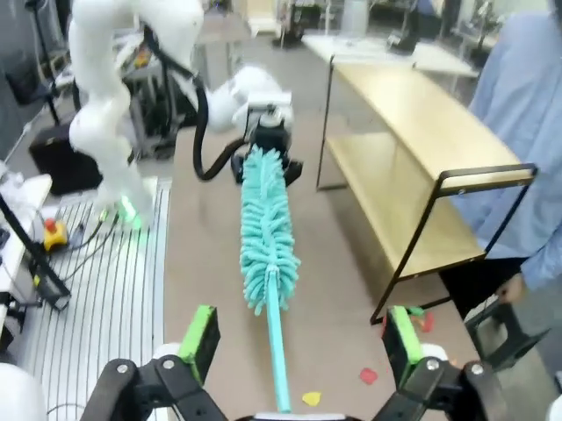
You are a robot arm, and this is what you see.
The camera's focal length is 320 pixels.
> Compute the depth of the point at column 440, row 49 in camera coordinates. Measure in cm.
Around 205 cm.
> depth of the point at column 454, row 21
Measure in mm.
About 3009 mm from the camera.
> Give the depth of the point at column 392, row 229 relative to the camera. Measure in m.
The camera is 0.53 m from the point at column 392, row 229.
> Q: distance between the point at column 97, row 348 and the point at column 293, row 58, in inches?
That's roughly 155 in.
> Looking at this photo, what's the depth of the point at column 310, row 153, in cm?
Around 96 cm.
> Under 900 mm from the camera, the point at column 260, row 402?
Yes
